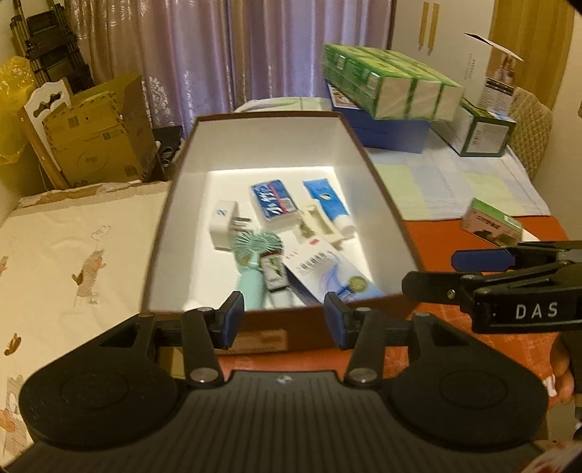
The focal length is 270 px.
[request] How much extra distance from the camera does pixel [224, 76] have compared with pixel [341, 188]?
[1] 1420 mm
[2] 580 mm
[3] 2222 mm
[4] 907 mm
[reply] 4
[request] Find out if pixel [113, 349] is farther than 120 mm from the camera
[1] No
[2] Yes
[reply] 1
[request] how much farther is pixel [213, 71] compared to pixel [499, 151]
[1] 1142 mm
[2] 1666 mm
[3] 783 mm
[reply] 3
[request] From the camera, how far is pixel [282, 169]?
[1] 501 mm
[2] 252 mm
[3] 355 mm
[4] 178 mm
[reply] 1
